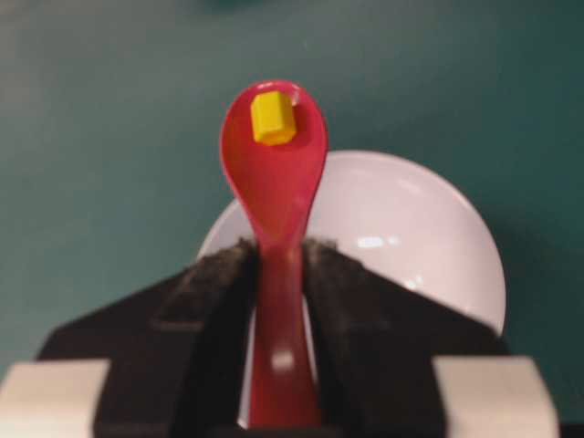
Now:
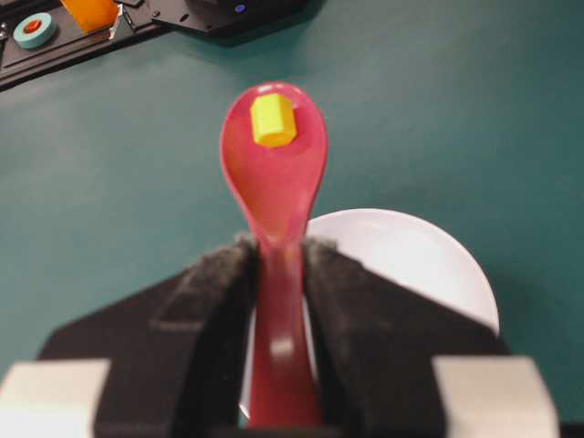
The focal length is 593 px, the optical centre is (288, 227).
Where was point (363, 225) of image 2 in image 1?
[353, 174]
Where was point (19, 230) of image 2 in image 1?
out of view
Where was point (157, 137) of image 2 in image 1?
[119, 70]
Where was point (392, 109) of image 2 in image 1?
[382, 38]
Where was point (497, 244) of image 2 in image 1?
[498, 190]
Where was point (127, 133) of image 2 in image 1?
[85, 66]
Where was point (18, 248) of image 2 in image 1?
out of view
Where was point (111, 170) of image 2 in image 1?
[69, 108]
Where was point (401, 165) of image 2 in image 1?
[391, 102]
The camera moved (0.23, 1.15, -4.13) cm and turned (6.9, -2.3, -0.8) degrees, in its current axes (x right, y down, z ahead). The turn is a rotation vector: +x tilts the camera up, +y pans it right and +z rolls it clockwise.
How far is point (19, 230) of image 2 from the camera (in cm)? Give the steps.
Match in image 1: out of view, so can't triangulate
Depth ≈ 53.2 cm
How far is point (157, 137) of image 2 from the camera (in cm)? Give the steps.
Match in image 1: (119, 70)
Lens distortion: small
Corrected for the turn = (119, 70) rotated by (-6.9, 2.3, 0.8) degrees = (150, 144)
Shift in x = 150 − 157 = -7 px, too small to triangulate
Depth ≈ 55.3 cm
